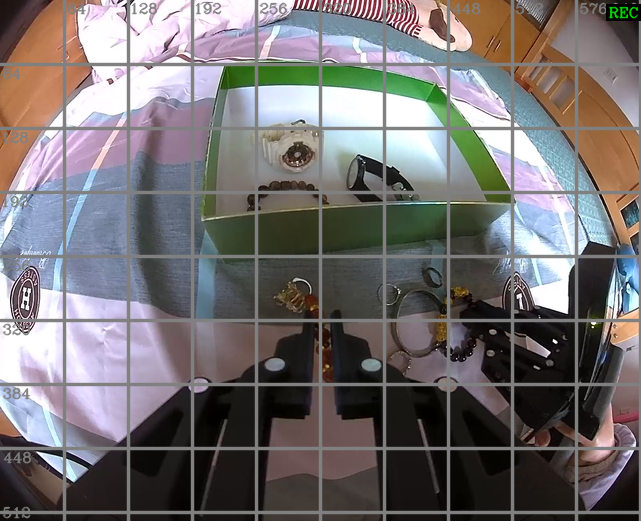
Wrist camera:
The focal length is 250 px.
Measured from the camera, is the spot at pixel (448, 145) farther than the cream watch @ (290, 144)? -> Yes
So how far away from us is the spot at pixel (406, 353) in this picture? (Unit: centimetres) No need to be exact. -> 19 centimeters
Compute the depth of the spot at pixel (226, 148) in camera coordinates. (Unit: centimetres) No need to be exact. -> 24 centimeters
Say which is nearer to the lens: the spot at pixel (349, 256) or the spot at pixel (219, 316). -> The spot at pixel (219, 316)
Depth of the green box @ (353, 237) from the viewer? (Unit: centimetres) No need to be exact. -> 19 centimeters
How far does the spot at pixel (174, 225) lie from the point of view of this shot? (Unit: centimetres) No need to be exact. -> 20 centimeters
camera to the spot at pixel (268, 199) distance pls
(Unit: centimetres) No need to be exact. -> 22 centimeters
